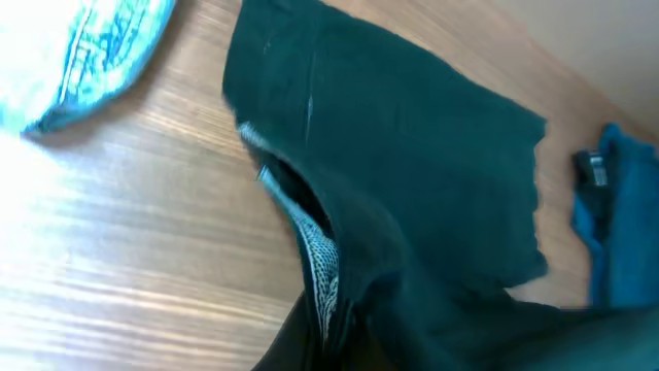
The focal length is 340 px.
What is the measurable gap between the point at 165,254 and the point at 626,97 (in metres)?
0.89

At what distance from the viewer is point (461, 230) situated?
1.489 feet

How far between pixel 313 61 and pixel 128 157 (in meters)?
0.21

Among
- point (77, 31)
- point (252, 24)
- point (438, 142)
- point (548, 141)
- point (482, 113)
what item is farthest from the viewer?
point (548, 141)

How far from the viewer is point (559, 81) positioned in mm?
612

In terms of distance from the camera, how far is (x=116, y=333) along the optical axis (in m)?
0.26

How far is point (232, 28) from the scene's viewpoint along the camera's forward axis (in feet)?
1.10

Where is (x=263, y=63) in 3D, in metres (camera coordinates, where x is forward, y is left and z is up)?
(0.344, 0.069, 0.127)

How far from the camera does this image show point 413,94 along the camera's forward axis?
0.44 metres

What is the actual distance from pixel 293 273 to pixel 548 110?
0.54 metres

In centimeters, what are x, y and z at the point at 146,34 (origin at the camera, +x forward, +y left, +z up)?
(26.8, 14.8, 12.3)

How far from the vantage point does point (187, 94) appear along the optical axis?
12.13 inches

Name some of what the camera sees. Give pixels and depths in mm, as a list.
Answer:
- black cloth [413, 186]: 422 mm

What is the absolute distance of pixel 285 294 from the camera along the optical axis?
0.33 m

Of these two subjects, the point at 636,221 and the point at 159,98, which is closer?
the point at 159,98

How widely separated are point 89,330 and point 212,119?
0.20m

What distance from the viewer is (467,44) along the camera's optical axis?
1.647 feet

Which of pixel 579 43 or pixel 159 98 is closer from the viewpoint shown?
pixel 159 98
